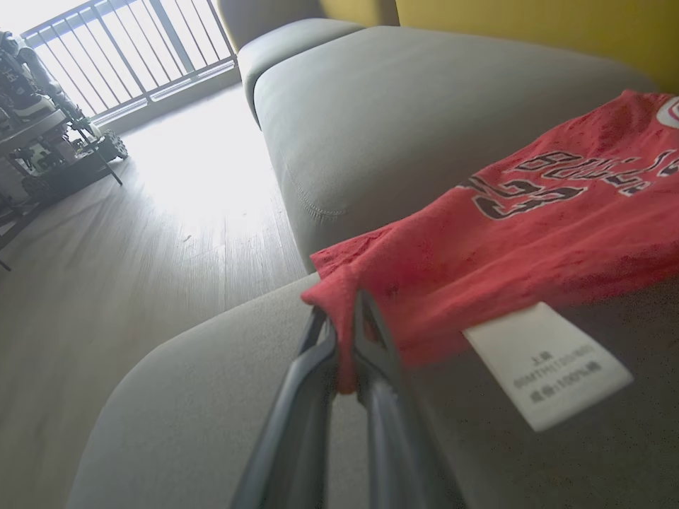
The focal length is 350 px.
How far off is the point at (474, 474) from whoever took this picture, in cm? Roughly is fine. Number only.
17
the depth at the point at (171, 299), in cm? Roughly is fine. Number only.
101
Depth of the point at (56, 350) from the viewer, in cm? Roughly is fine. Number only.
100
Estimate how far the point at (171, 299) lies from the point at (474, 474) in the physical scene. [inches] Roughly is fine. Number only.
40
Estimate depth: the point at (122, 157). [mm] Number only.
2213
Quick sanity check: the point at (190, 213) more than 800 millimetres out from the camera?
Yes.
